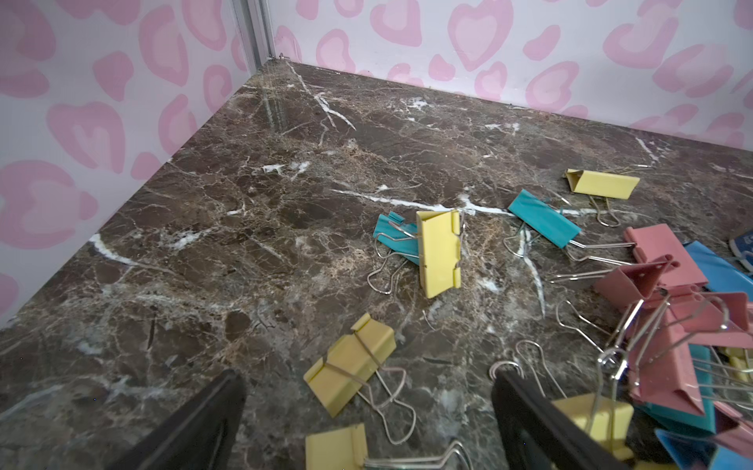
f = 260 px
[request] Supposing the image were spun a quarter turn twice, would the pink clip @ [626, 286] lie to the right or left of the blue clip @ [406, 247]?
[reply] left
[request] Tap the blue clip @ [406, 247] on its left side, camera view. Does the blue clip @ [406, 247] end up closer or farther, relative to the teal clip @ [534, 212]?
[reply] closer
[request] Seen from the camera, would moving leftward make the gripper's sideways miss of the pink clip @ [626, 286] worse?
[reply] yes
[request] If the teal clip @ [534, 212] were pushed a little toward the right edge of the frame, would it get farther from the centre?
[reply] yes
